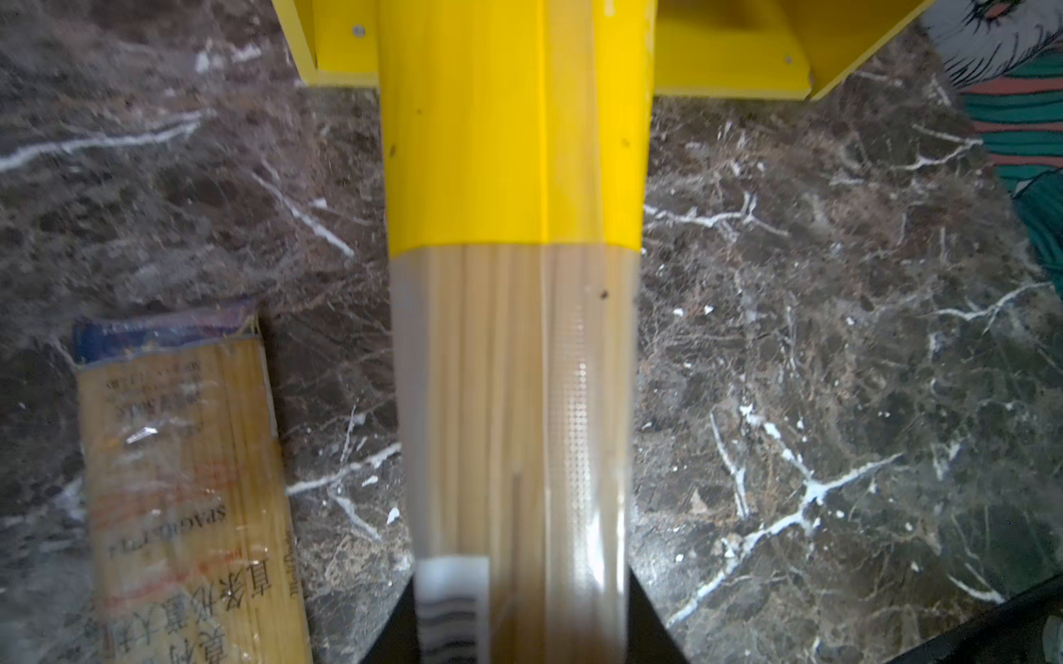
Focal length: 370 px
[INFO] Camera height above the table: 25.0 cm.
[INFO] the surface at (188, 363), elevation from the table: 2.6 cm.
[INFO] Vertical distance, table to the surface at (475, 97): 20.3 cm.
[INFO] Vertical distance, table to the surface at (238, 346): 2.0 cm.
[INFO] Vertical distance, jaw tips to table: 14.7 cm.
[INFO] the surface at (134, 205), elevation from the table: 0.0 cm.
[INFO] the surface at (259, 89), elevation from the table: 0.0 cm.
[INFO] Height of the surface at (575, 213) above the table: 20.2 cm.
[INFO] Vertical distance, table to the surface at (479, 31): 20.6 cm.
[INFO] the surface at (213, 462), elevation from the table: 2.6 cm.
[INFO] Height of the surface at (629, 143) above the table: 20.3 cm.
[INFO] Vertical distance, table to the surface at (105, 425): 2.8 cm.
